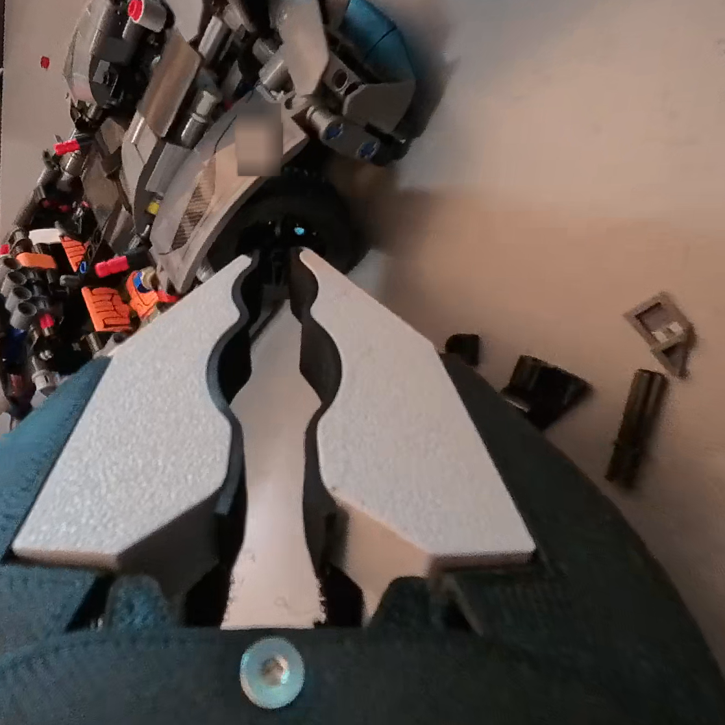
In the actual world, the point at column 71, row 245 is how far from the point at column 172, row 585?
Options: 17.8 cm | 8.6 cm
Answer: 17.8 cm
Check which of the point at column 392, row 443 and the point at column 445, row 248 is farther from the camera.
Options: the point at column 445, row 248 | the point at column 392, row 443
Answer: the point at column 445, row 248
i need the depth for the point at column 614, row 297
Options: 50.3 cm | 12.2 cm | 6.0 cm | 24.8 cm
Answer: 12.2 cm
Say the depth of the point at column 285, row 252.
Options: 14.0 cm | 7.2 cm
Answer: 14.0 cm
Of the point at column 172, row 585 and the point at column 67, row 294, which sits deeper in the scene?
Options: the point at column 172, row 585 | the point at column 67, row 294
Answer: the point at column 67, row 294
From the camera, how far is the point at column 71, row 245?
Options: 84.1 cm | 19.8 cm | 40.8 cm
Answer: 19.8 cm
